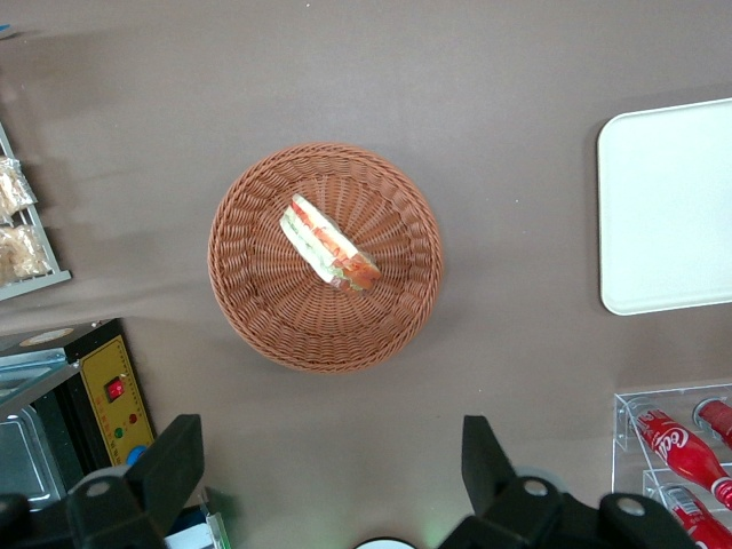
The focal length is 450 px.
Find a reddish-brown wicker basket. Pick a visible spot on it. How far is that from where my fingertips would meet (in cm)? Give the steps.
Where the fingertips would meet: at (336, 422), depth ≈ 16.3 cm
Reddish-brown wicker basket: at (233, 286), depth ≈ 58.3 cm
Ahead = object depth - fingertip depth = 58.3 - 16.3 = 42.0 cm
Right of the fingertips ≈ -16.6 cm
Down from the fingertips ≈ -4.5 cm
Straight-line distance = sqrt(ahead^2 + right^2 + down^2) = sqrt(42.0^2 + (-16.6)^2 + (-4.5)^2) = 45.4 cm
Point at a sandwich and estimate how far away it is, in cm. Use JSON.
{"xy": [328, 243], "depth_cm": 49.5}
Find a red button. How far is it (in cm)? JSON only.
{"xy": [114, 395], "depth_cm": 59.0}
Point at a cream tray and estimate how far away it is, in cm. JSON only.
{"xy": [676, 205], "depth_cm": 57.8}
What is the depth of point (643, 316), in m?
0.616
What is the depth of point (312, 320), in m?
0.614
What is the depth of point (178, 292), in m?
0.623
